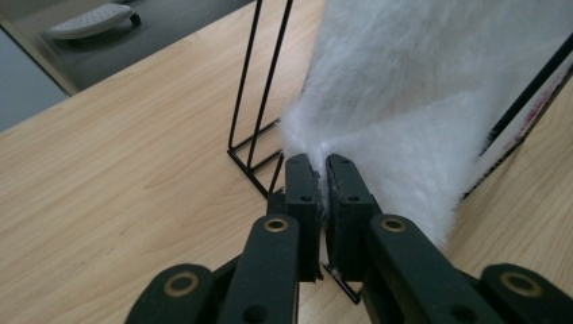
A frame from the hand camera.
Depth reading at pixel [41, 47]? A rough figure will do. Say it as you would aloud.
One hundred sixteen centimetres

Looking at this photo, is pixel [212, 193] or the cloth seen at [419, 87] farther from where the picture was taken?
Pixel [212, 193]

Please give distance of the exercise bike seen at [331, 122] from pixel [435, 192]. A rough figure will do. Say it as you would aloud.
Exercise bike not visible

